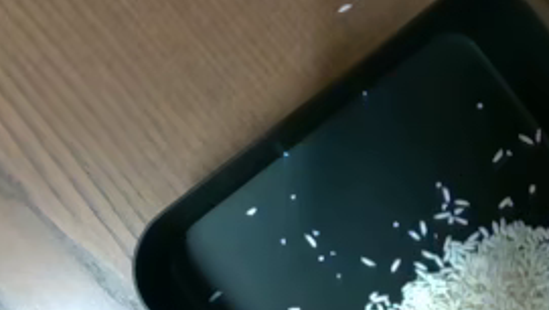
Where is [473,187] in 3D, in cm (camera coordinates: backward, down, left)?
(-29.0, 1.4, -8.7)

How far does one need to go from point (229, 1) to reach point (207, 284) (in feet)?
0.409

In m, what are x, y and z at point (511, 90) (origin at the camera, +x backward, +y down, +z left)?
(-0.291, -0.028, -0.104)

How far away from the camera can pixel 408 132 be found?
29.0 centimetres

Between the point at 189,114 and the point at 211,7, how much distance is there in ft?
0.159

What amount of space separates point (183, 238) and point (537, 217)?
0.512ft

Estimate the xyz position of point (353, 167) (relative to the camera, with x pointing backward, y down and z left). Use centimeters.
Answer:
(-28.8, 0.6, -3.4)

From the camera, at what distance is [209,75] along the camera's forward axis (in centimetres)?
29.1

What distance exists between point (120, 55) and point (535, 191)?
0.193 metres

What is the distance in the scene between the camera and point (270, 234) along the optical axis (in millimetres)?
285

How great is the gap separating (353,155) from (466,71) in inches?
2.46

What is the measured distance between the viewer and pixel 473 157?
11.43 inches

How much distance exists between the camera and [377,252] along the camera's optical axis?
28.6cm

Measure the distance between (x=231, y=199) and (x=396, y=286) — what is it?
0.081 m

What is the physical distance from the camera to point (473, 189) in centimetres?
28.9

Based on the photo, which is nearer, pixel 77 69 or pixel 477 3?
pixel 477 3

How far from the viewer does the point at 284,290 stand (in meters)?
0.284

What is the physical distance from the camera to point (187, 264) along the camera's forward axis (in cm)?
28.3

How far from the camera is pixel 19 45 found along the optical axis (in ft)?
0.949

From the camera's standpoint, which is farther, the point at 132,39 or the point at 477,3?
the point at 132,39
